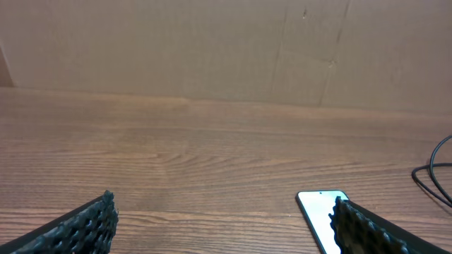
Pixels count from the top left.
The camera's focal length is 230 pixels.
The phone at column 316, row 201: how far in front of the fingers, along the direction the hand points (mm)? ~174 mm
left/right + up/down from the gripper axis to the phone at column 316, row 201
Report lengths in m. right: 0.127 m; down: 0.164 m
